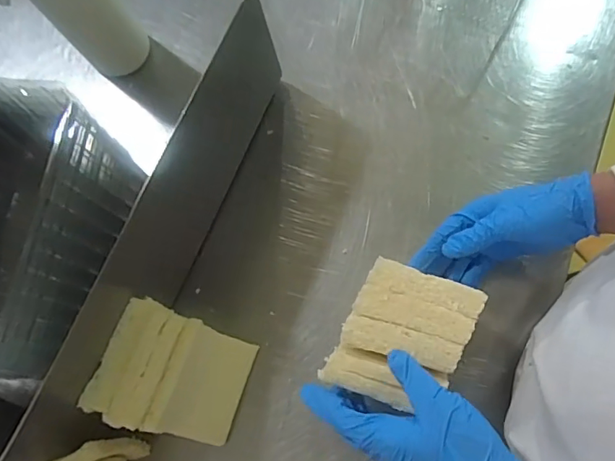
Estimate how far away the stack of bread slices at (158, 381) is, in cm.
44.0
